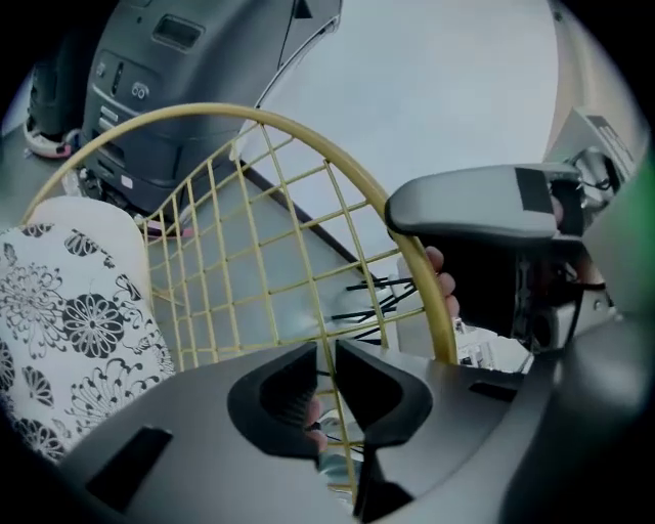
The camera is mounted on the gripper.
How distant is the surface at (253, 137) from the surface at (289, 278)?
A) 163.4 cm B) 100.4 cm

B)

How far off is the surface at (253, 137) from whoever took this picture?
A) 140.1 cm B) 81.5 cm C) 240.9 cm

B)

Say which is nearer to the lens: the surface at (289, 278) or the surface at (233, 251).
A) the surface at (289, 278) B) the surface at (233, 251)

B)

